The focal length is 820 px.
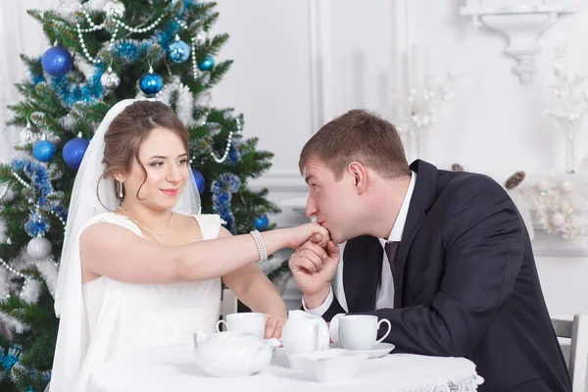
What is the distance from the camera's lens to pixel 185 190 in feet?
9.87

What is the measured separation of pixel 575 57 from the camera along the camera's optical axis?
384 cm

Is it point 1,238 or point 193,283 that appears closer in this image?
point 193,283

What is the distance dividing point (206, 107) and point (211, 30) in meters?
1.24

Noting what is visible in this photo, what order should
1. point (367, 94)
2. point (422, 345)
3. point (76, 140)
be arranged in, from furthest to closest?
point (367, 94), point (76, 140), point (422, 345)

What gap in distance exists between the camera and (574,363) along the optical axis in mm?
2182

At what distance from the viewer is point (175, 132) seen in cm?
269

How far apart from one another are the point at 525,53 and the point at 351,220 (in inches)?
73.0

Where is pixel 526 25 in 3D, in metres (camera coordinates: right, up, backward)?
(1.08, 0.79, -3.81)

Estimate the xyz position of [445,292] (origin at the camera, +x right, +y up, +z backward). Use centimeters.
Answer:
(39, -25, -211)

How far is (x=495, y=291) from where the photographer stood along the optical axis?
211 centimetres

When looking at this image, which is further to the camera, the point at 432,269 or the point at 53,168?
the point at 53,168

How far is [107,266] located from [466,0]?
7.55ft

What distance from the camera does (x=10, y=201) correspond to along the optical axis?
3.44 m

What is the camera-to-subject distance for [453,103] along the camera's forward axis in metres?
4.06

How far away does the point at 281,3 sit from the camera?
14.5 feet

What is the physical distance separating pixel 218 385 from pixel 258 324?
0.29 m

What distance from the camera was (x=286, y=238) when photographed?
2.47 m

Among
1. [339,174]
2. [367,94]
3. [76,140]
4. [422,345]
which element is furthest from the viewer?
[367,94]

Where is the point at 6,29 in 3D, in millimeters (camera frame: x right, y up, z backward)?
(-1516, 875, -4316)

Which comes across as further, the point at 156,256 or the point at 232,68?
the point at 232,68

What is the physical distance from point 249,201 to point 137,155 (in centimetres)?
98

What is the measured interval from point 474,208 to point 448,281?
24 cm
